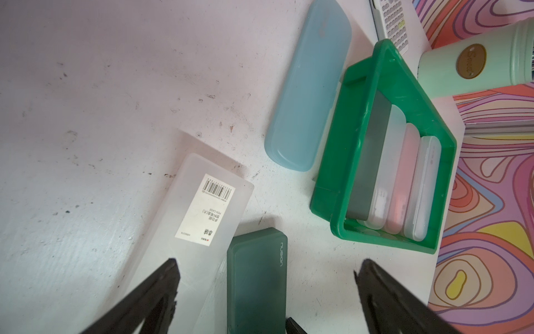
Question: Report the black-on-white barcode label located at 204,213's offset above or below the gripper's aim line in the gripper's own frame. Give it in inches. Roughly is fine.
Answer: 1 down

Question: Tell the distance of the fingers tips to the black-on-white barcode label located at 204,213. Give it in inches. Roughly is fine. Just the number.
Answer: 4

